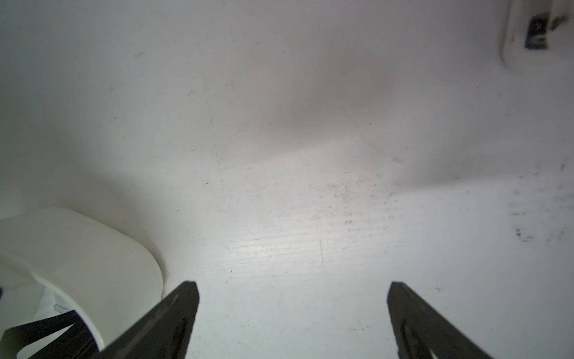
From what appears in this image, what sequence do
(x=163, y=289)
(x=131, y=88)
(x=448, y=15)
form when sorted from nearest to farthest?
1. (x=448, y=15)
2. (x=131, y=88)
3. (x=163, y=289)

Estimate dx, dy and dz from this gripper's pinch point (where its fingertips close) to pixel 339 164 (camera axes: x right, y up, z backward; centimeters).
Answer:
(3.5, 6.0, -3.9)

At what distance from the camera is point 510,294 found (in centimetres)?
13.6

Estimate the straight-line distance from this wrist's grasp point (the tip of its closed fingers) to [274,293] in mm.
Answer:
91

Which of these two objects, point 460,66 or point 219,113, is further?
point 219,113

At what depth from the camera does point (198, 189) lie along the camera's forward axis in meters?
0.161

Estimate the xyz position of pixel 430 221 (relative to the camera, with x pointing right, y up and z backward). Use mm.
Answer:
(95, -26, -133)

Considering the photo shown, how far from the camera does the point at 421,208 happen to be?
0.433ft

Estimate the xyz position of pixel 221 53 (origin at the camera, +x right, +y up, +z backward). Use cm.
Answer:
(-4.2, 7.5, -13.0)

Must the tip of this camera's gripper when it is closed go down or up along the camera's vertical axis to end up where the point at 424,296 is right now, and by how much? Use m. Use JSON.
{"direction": "down", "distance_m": 0.030}

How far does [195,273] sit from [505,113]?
0.811 feet

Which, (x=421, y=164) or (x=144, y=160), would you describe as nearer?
(x=421, y=164)

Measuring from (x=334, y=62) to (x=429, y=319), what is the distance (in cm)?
12.2

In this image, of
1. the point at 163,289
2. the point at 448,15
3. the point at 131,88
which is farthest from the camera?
the point at 163,289

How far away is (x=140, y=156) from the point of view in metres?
0.162

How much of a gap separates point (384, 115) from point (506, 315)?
15.8cm

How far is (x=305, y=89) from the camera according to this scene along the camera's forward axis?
126 millimetres

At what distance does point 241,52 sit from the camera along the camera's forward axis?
0.419 feet

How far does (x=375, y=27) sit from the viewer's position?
0.364 ft

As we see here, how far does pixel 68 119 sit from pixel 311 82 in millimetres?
202

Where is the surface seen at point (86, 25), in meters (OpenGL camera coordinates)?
(-0.142, 0.101, -0.142)

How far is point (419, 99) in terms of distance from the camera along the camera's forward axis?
11.6 cm

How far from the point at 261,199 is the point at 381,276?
104mm

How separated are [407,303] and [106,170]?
0.751 ft

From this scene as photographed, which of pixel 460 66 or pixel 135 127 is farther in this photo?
pixel 135 127

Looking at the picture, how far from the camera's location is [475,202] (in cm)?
12.5

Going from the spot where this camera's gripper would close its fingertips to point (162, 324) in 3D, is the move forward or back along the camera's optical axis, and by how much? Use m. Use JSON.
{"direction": "back", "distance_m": 0.020}
